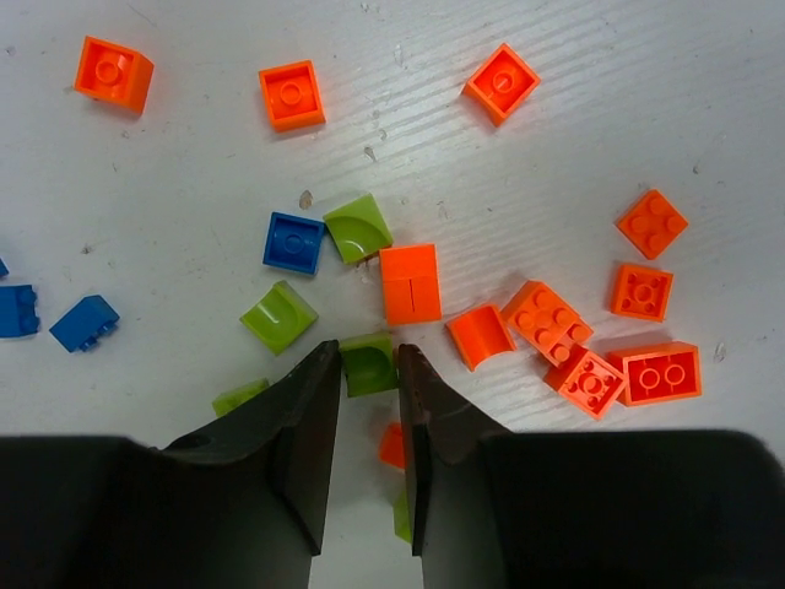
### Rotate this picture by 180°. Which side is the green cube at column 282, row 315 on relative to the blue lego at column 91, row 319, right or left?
Left

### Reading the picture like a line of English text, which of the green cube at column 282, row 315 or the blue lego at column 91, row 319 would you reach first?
The blue lego

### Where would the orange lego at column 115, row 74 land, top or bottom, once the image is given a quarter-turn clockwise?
Top

